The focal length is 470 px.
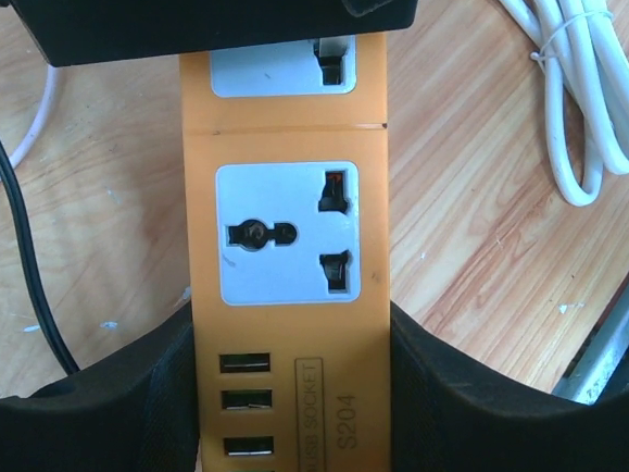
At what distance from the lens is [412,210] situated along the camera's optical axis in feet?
0.618

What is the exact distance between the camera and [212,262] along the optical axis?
0.111 meters

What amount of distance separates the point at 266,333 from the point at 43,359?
71 mm

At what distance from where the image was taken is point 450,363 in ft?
0.298

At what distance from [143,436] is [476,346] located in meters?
0.148

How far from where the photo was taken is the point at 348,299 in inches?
4.49

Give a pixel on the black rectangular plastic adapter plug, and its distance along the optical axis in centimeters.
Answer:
(210,17), 8.3 centimeters

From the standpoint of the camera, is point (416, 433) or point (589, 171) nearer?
point (416, 433)

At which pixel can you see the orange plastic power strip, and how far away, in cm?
(197, 251), 11.1 cm

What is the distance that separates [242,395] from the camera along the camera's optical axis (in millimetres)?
114

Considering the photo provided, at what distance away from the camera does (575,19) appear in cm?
21.0

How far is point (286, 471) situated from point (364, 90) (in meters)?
0.094

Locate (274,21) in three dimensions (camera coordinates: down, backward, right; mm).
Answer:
(-39, -86, -7)

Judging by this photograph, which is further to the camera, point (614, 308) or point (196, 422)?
point (614, 308)

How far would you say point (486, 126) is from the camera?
0.687ft

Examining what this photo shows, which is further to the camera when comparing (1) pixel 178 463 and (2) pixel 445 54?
(2) pixel 445 54

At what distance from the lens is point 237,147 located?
0.109m

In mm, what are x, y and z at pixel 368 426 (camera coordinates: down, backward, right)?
(48, -116, 13)

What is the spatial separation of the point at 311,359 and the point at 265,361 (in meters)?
0.011
